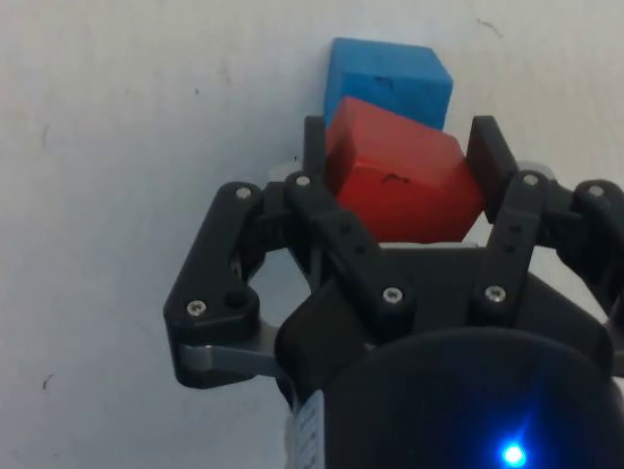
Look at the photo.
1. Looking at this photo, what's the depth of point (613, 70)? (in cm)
35.4
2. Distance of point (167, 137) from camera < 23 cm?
No.
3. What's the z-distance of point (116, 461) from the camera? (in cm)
48.8
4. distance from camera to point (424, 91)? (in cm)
30.1
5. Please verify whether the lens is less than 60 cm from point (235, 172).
Yes.
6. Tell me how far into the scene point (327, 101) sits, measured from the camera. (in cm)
34.0
